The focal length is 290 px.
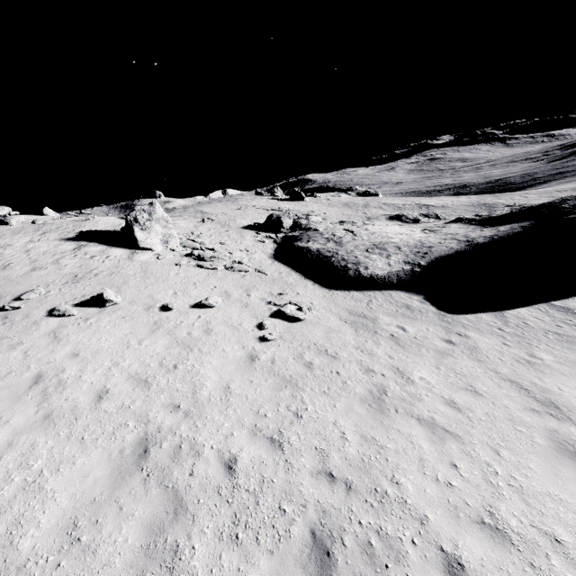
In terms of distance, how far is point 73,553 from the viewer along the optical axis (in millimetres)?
4562

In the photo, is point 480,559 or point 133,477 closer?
point 480,559

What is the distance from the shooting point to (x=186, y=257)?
63.4 ft

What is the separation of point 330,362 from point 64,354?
8602 mm

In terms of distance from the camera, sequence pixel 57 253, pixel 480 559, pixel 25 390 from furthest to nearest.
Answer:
pixel 57 253 → pixel 25 390 → pixel 480 559

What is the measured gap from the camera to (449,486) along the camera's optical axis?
219 inches

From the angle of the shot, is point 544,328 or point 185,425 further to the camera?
point 544,328

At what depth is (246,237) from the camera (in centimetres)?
2706

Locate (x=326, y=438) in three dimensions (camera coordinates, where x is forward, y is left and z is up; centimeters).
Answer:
(670, -89, -351)

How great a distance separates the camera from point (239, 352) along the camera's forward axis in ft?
33.4

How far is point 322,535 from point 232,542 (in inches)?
58.6

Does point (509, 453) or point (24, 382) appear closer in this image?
point (509, 453)

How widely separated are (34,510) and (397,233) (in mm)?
25169

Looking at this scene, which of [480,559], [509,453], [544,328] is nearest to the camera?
[480,559]

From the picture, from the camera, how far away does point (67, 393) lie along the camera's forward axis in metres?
7.66

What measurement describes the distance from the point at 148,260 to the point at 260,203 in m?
38.8

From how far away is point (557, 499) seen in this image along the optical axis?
17.4 ft

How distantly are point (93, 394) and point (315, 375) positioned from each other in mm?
6205

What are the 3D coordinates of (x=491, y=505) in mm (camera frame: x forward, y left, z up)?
(5203, -3683, -3927)

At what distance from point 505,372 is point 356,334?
4965 mm

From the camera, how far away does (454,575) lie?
4.25 meters

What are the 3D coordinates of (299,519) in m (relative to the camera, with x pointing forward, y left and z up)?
(5.05, -0.20, -4.06)

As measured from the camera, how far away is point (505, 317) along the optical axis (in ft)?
45.4
